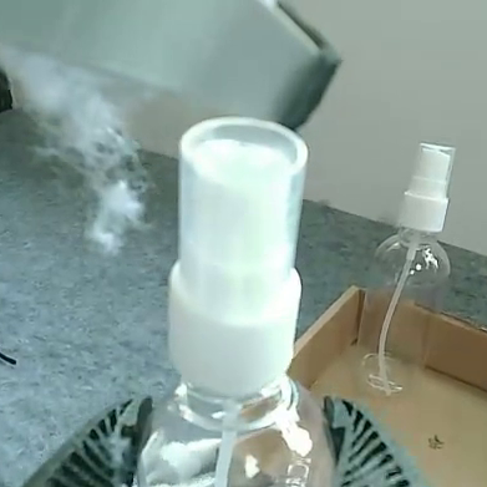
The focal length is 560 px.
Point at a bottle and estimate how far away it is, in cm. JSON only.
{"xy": [409, 273], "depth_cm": 29.3}
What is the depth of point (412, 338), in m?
0.311
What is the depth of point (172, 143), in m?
0.610
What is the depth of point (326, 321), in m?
0.328
